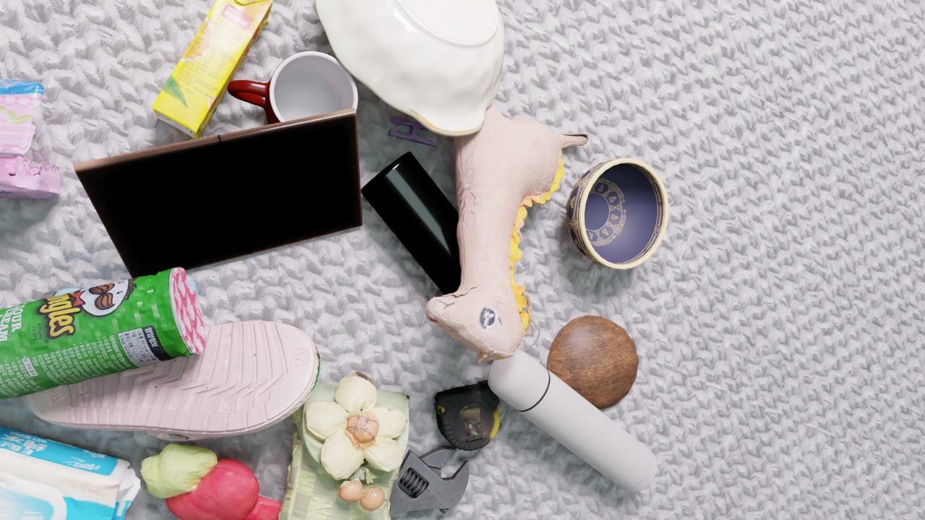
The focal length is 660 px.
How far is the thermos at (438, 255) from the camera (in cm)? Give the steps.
Edge pixels: (362, 188), (529, 327)
Real span parallel to the image plane ≈ 21.3 cm
Apparent span = √((529 - 362)² + (327 - 188)²) = 217 px
Depth = focal length × real span / apparent span = 660 × 21.3 / 217 = 64.8 cm
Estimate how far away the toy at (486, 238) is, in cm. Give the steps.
Edge pixels: (528, 116), (456, 339)
Real span parallel to the image plane ≈ 21.9 cm
Apparent span = √((528 - 456)² + (339 - 116)²) = 234 px
Depth = focal length × real span / apparent span = 660 × 21.9 / 234 = 61.8 cm
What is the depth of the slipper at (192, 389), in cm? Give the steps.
Edge pixels: (33, 413), (319, 355)
Real span parallel to the image plane ≈ 25.0 cm
Apparent span = √((319 - 33)² + (413 - 355)²) = 292 px
Depth = focal length × real span / apparent span = 660 × 25.0 / 292 = 56.5 cm
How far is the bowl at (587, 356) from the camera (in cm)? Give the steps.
Edge pixels: (559, 330), (632, 386)
Real span parallel to the image plane ≈ 10.0 cm
Apparent span = √((632 - 559)² + (386 - 330)²) = 92 px
Depth = focal length × real span / apparent span = 660 × 10.0 / 92 = 71.7 cm
